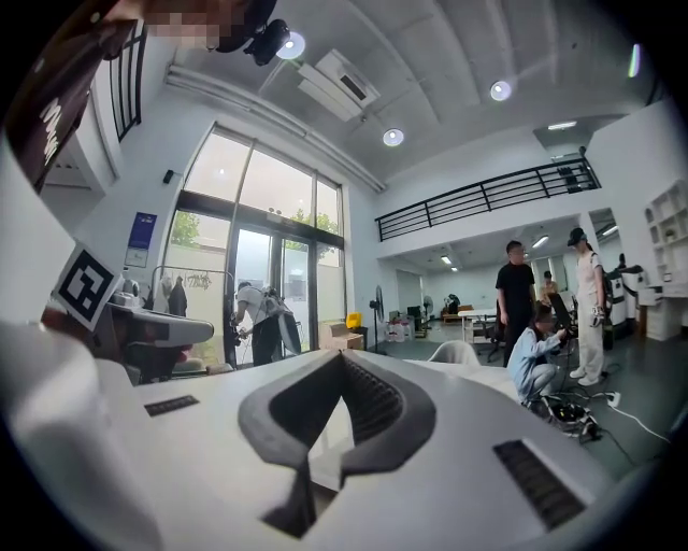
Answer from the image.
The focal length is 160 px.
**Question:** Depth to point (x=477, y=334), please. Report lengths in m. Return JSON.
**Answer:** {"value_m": 2.82}

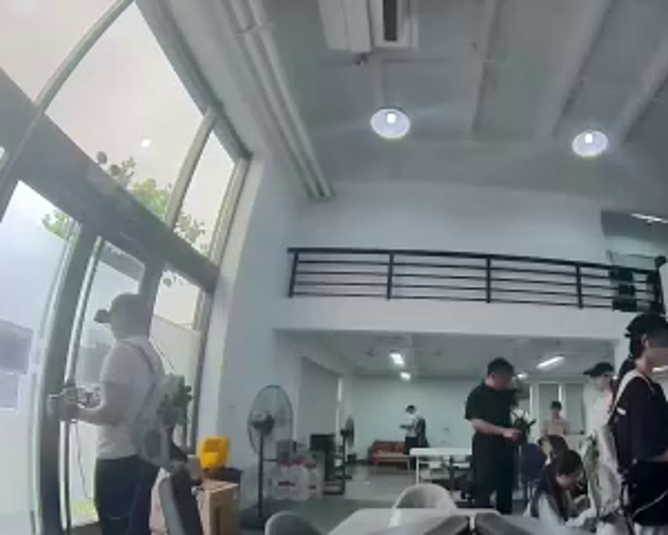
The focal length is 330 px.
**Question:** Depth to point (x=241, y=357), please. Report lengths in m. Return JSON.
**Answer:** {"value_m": 4.18}

